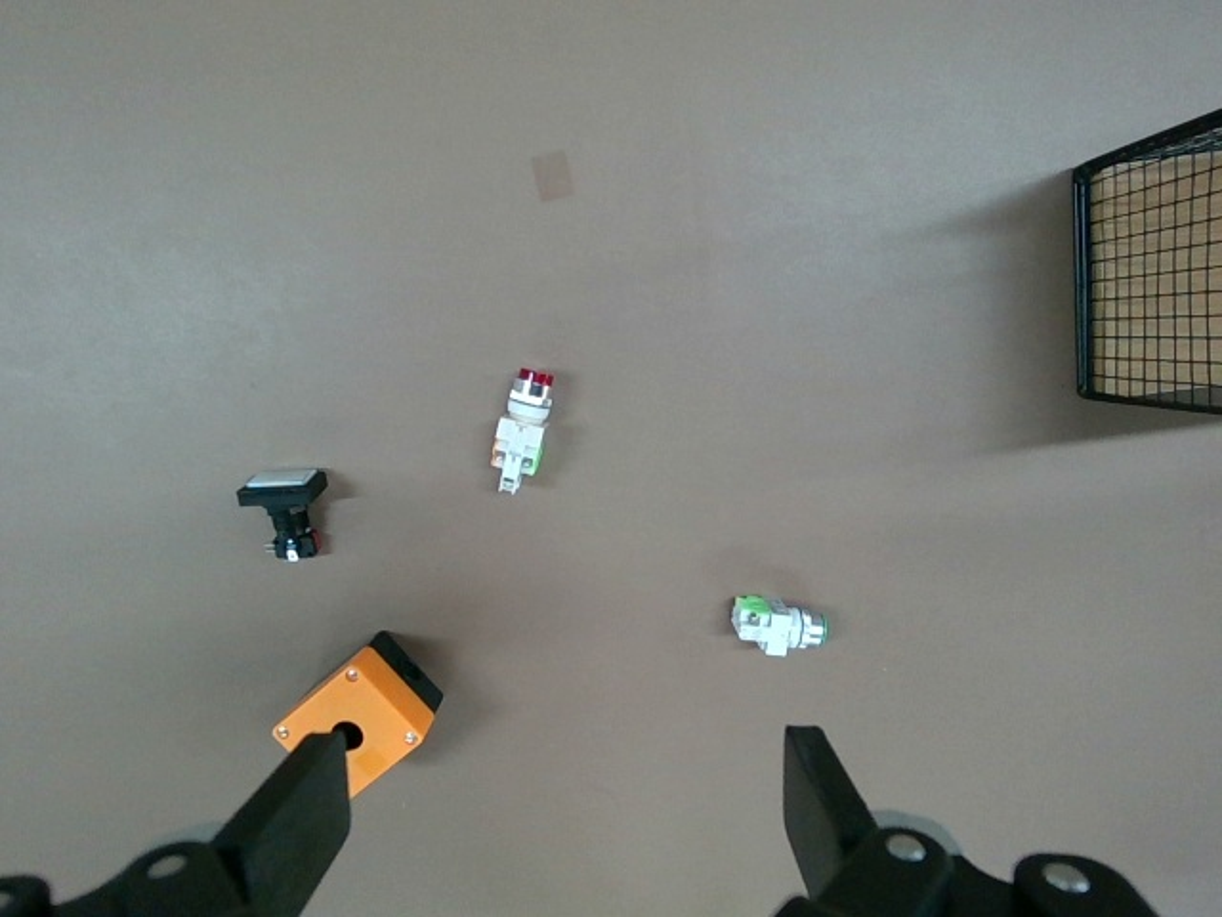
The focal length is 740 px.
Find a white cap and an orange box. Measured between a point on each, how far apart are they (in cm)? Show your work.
White cap: pixel (289, 505), depth ≈ 49.5 cm
Orange box: pixel (358, 713), depth ≈ 48.7 cm
Gap in the image plane ≈ 14.6 cm
Depth gap = 49.5 - 48.7 = 0.8 cm
Total distance = sqrt(gap in the image plane^2 + depth gap^2) = sqrt(14.6^2 + 0.8^2) = 14.6 cm
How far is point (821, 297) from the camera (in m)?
0.51
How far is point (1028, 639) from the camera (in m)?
0.55
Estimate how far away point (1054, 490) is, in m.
0.53
